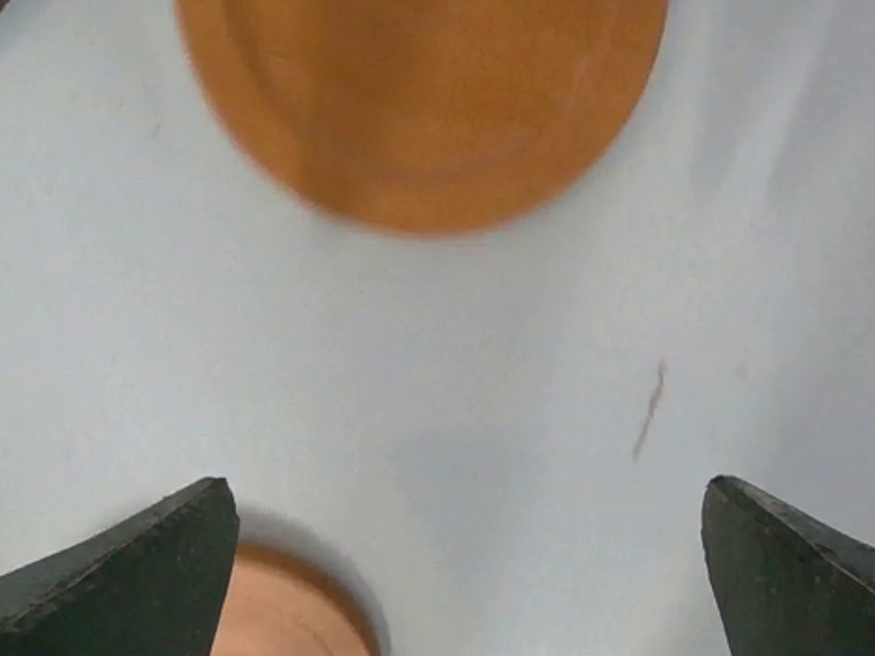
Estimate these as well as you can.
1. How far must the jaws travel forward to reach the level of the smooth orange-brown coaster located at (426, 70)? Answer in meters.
0.066 meters.
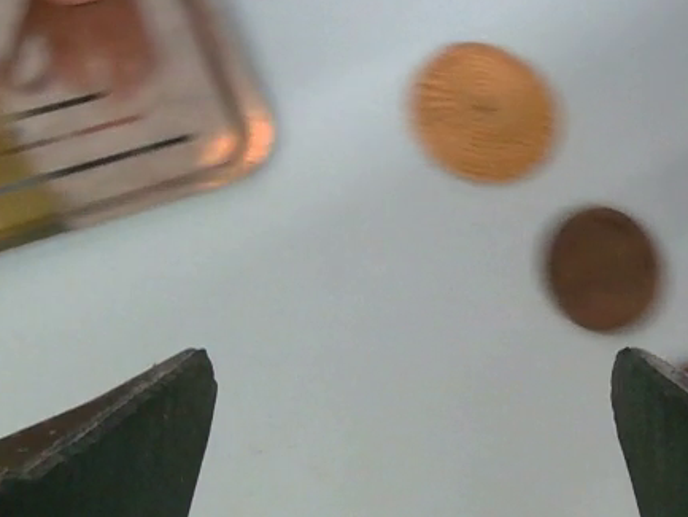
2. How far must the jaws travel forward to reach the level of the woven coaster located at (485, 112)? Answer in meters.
0.317 meters.
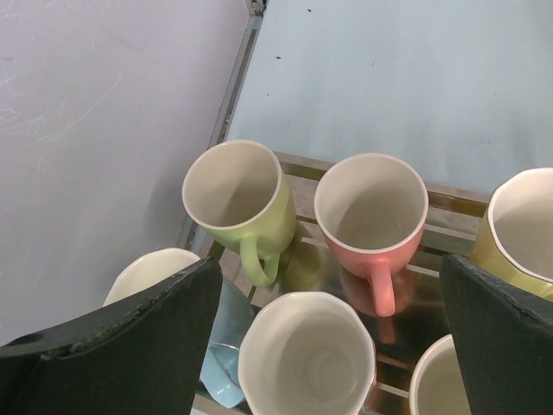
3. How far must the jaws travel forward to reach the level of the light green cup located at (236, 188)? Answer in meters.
0.169 meters.
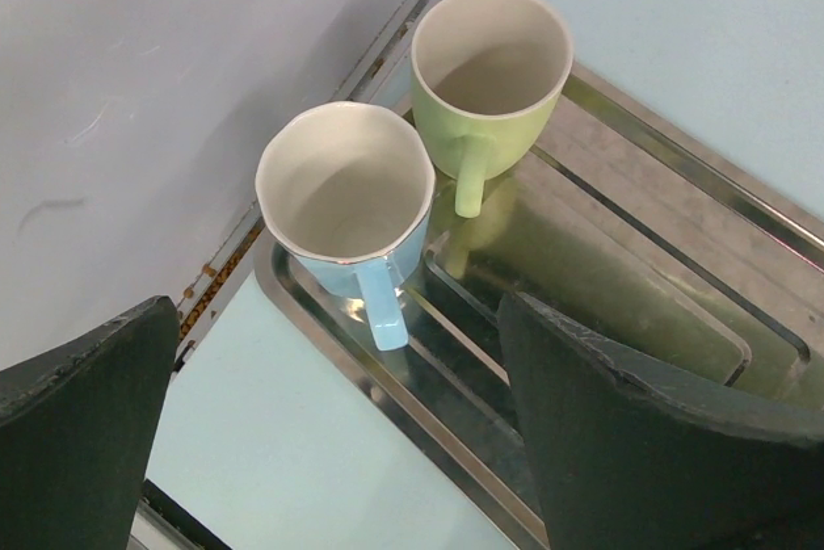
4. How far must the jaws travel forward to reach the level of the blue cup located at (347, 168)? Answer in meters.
0.153 meters.
